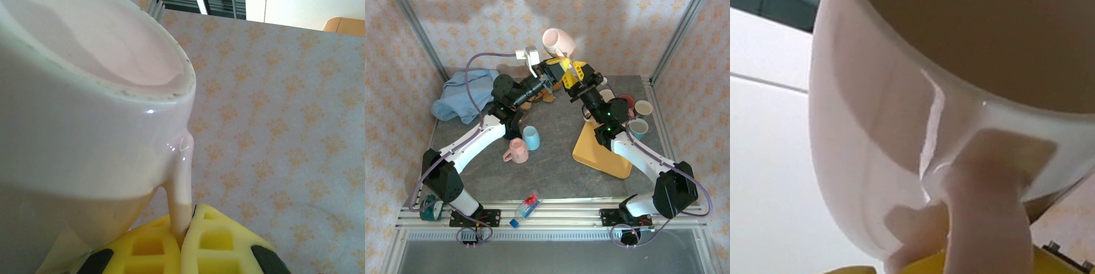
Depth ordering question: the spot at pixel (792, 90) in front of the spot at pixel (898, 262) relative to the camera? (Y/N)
N
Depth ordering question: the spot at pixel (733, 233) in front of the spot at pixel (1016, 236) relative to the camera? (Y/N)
N
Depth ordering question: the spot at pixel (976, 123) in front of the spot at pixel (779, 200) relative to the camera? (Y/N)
Y
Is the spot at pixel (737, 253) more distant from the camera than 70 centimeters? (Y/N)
Y
